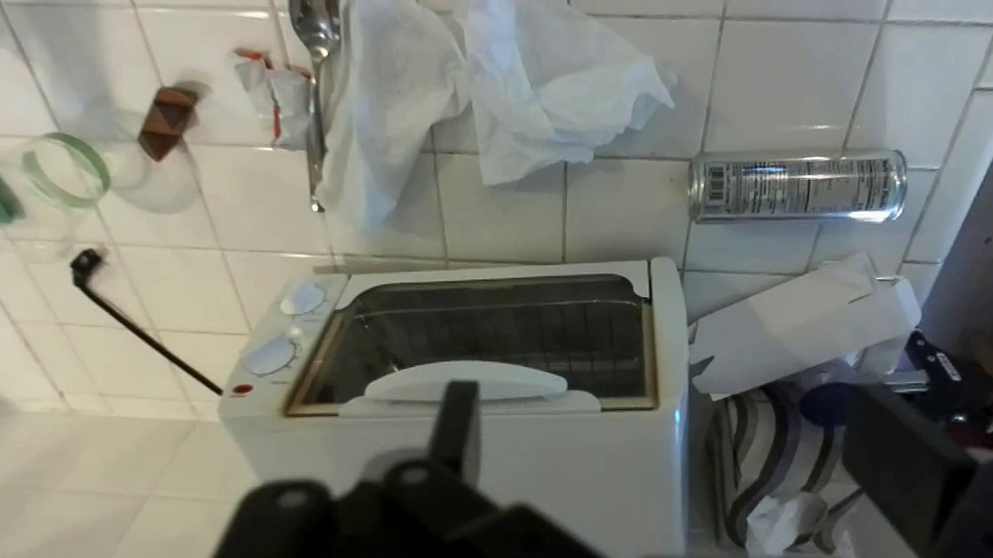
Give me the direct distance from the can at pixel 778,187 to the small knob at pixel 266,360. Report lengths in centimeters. approx. 43.6 cm
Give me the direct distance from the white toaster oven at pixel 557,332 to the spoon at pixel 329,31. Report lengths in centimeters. approx. 30.5 cm
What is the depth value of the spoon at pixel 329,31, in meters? approx. 0.520 m
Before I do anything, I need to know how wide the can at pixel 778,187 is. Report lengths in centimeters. approx. 5.3 cm
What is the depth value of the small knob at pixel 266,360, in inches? approx. 22.2 in
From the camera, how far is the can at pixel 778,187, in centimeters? approx. 54.4 cm
